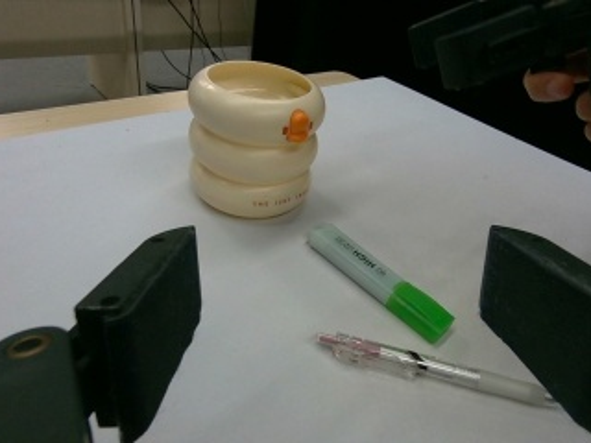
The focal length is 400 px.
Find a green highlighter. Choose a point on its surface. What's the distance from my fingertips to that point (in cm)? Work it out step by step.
Where the fingertips would meet: pixel (344, 248), depth ≈ 11.4 cm
Green highlighter: pixel (412, 305), depth ≈ 26.2 cm
Ahead = object depth - fingertip depth = 26.2 - 11.4 = 14.8 cm
Right of the fingertips ≈ 5.7 cm
Down from the fingertips ≈ 4.7 cm
Total distance = √(ahead² + right² + down²) = √(14.8² + 5.7² + 4.7²) = 16.5 cm
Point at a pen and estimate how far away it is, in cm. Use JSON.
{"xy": [357, 351], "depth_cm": 24.1}
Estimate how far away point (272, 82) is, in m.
0.33
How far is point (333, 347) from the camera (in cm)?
24.1
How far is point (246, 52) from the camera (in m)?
1.85
